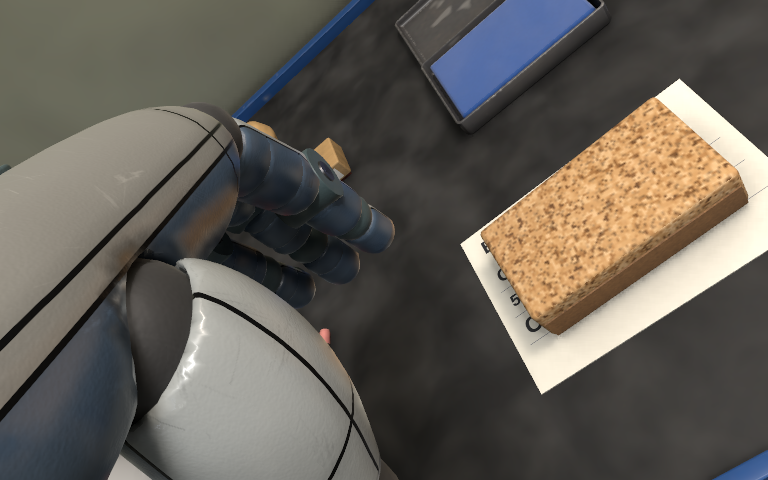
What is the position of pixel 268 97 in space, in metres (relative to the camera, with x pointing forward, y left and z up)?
(0.584, 0.106, 0.130)

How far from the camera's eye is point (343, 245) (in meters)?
0.208

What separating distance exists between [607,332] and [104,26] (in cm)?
44.6

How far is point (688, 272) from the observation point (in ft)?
0.968

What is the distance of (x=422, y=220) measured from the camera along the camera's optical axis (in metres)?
0.410

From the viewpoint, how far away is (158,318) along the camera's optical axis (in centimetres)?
7.8

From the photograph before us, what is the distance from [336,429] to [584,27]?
349mm

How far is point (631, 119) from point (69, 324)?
0.298 metres

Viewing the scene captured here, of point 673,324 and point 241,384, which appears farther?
point 673,324

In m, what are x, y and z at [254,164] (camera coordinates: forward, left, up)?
(0.138, 0.028, 0.016)

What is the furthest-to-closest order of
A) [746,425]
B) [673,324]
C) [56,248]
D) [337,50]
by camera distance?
[337,50]
[673,324]
[746,425]
[56,248]

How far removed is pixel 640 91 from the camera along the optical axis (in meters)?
0.351

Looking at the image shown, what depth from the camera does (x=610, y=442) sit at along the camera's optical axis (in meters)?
0.286

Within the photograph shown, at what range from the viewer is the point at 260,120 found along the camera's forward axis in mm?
579

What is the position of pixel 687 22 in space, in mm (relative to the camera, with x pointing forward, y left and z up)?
(351, -167, 120)

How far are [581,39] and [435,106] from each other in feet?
0.351

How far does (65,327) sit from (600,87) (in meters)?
0.354

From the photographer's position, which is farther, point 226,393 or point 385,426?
point 385,426

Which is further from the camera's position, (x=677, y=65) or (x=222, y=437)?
(x=677, y=65)

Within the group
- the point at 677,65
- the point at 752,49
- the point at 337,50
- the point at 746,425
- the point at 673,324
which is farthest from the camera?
the point at 337,50

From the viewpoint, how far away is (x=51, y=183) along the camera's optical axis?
82 millimetres

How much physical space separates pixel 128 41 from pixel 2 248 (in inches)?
20.31

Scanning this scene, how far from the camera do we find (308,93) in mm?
550
